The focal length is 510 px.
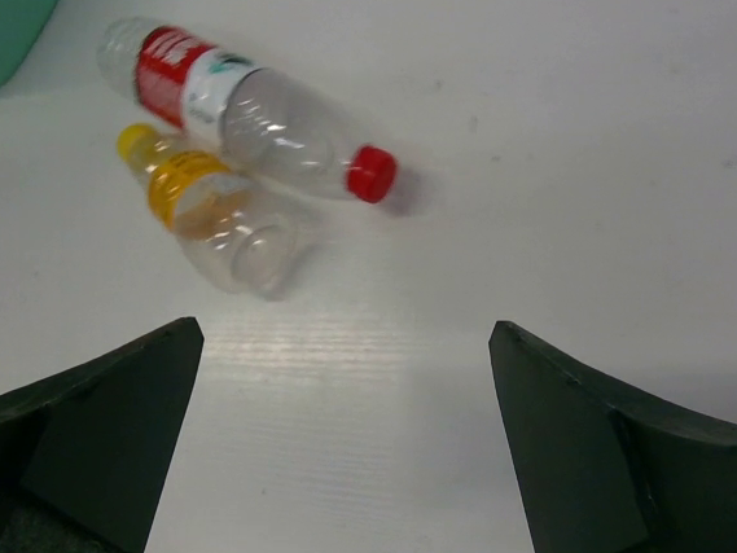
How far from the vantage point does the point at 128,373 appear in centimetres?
10.7

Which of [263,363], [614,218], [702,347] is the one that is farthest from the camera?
[263,363]

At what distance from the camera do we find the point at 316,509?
30.2cm

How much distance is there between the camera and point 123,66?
12.99 inches

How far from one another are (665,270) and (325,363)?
20.3 centimetres

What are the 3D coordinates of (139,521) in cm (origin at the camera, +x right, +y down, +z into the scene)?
(-5.1, 5.4, 11.2)

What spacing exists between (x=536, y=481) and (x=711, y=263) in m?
0.231

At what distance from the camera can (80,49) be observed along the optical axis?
0.418m

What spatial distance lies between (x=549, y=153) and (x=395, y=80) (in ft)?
0.374

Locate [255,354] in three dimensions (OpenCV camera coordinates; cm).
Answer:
(-7.3, 5.0, 33.0)

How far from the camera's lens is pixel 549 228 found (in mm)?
301

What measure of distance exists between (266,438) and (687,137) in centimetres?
30.9

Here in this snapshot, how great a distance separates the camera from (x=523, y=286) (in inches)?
11.75

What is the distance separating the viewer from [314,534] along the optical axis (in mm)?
300

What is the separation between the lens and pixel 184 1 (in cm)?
40.1

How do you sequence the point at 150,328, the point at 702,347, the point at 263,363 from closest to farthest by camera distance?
the point at 702,347
the point at 263,363
the point at 150,328

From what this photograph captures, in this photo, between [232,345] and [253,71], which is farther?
[232,345]

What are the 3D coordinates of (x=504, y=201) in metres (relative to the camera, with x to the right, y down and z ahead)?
(0.083, -0.046, 0.310)

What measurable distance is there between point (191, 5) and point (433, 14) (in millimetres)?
198

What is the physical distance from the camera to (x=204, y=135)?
31.8cm

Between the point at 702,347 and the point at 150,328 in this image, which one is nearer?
the point at 702,347

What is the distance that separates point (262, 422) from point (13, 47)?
1.244ft

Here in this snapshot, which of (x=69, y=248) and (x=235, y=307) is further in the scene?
(x=69, y=248)
